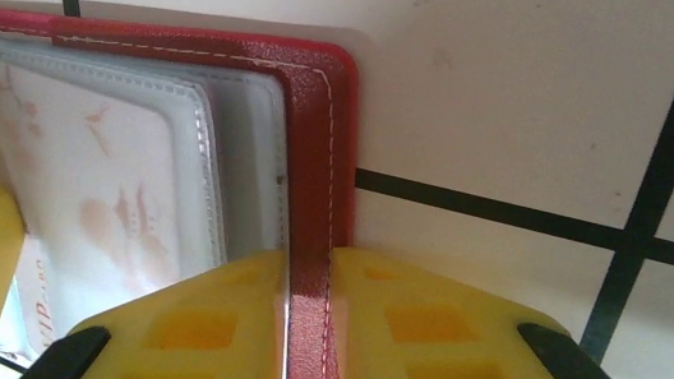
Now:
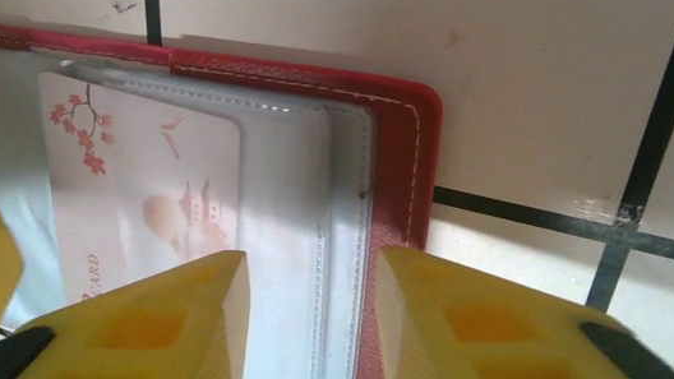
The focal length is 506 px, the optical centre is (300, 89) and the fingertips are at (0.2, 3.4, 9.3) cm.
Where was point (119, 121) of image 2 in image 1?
[43, 110]
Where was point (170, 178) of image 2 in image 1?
[102, 179]
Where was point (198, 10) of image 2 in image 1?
out of view
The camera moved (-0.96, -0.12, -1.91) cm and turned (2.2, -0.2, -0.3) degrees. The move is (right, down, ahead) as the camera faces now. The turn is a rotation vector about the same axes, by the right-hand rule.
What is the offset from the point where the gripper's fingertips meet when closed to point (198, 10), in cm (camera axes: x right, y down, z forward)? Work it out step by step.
Match in image 1: out of view, so can't triangulate
Estimated depth ≈ 10.7 cm
Right of the camera = (x - centre x) × depth / focal length = (198 - 300) × 10.7 / 506 = -2.2 cm
Down from the camera = (y - centre y) × depth / focal length = (10 - 89) × 10.7 / 506 = -1.7 cm
Offset = (right, down, depth) - fingertips = (-2.2, -1.7, 10.7) - (0.2, 3.4, 9.3) = (-2.4, -5.1, 1.4) cm
Is that point where the fingertips would close? no
